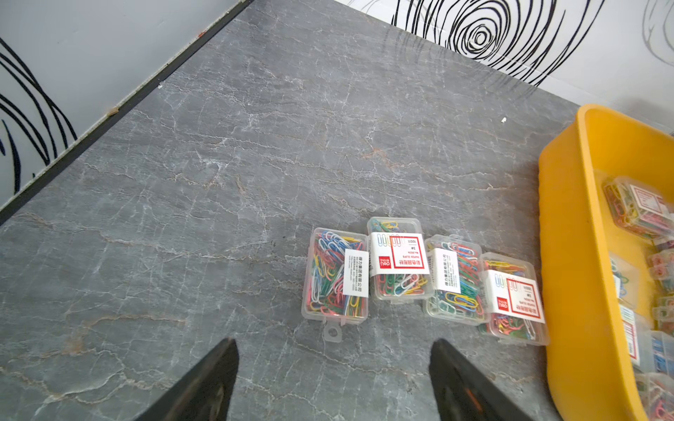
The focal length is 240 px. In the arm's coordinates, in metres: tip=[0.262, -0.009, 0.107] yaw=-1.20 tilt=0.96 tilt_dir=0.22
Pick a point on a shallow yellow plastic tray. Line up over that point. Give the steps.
Shallow yellow plastic tray: pixel (607, 145)
Going straight down, the gripper lands at: (308, 345)
Error right in the image: about 0.373 m
Error up in the image: about 0.212 m
Image right, in the arm's axes = (cos(yaw), sin(yaw)) = (cos(-1.20), sin(-1.20)) = (0.362, -0.932)
Image up, in the arm's axes = (-sin(yaw), cos(yaw)) = (0.932, 0.362)
Move = error right * image right + error up * image up = 0.373 * (0.362, -0.932) + 0.212 * (0.932, 0.362) = (0.333, -0.271) m
New position = tip + move = (0.262, -0.009) + (0.333, -0.271) = (0.595, -0.280) m
Length of the move = sqrt(0.333^2 + (-0.271)^2) = 0.429 m
Lined up to begin with (within 0.02 m)? 0.429 >= 0.02, so no
